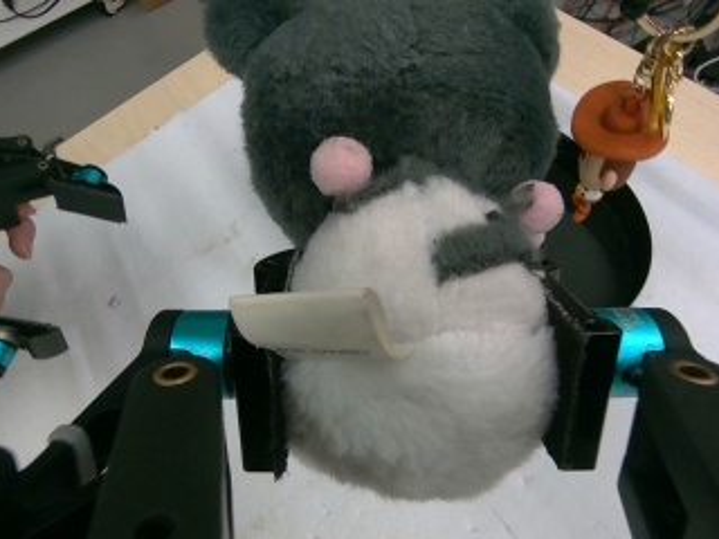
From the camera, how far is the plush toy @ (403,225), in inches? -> The distance from the camera to the plush toy @ (403,225) is 2.6 in.
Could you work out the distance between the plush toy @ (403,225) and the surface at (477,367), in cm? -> The distance separating the plush toy @ (403,225) and the surface at (477,367) is roughly 2.2 cm.
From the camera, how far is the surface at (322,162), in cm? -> In this image, the depth of the surface at (322,162) is roughly 6.5 cm.
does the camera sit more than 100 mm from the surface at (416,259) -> No.
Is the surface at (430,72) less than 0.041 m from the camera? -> No.
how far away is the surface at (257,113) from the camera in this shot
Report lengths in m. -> Looking through the camera, the surface at (257,113) is about 0.075 m away.
